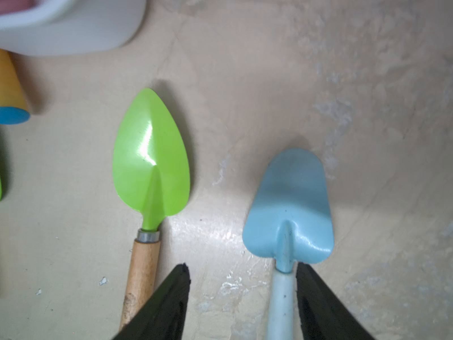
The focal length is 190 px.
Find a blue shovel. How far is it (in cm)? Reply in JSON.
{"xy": [288, 227], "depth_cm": 15.4}
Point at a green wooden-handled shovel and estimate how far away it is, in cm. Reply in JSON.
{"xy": [151, 169], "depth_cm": 17.4}
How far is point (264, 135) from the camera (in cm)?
16.3
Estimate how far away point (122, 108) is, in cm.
17.7
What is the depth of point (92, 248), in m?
0.20
